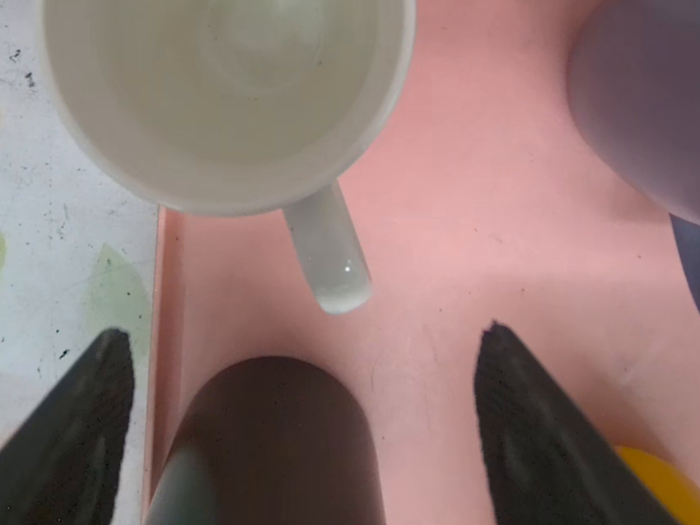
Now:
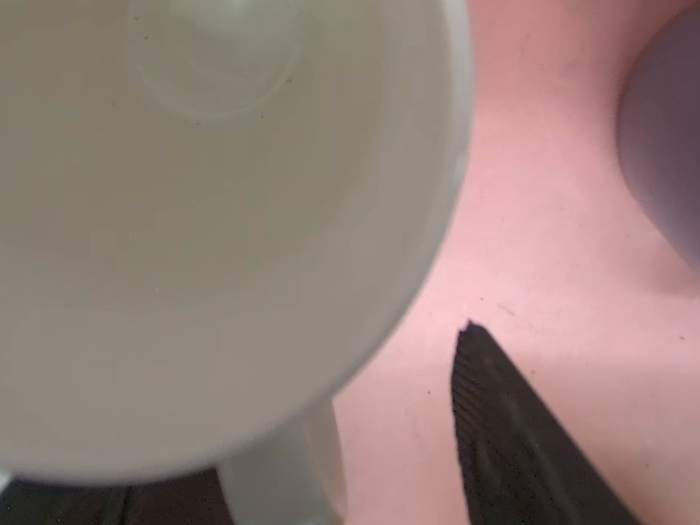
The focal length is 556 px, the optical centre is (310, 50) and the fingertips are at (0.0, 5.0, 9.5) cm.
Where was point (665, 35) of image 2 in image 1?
[595, 15]
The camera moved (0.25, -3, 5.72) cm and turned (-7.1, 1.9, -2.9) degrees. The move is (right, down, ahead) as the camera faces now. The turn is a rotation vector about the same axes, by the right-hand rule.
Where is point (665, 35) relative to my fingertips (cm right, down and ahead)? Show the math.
Match in image 1: (595, 15)
Lens distortion: small
With the camera's turn undone = (595, 15) rotated by (7.1, -1.9, 2.9) degrees = (579, -40)
Parallax in x = 579 - 665 = -86 px
Pixels from centre = 579 - 310 = 269 px
Depth = (focal length * move right - pixels from centre * move ahead) / parallax = (556 * 0.25 - 269 * 5.72) / (-86) = (139 - 1538.68) / (-86) = -1399.68 / (-86) = 16.3 cm
Right of the camera = (x - centre x) * depth / focal length = (665 - 310) * 16.3 / 556 = 10.4 cm
Down from the camera = (y - centre y) * depth / focal length = (35 - 50) * 16.3 / 556 = -0.4 cm
From the fingertips = (right, down, depth) - fingertips = (10.4, -0.4, 16.3) - (0.0, 5.0, 9.5) = (10.4, -5.4, 6.8) cm
If I closed now, would that point be between the fingertips? no
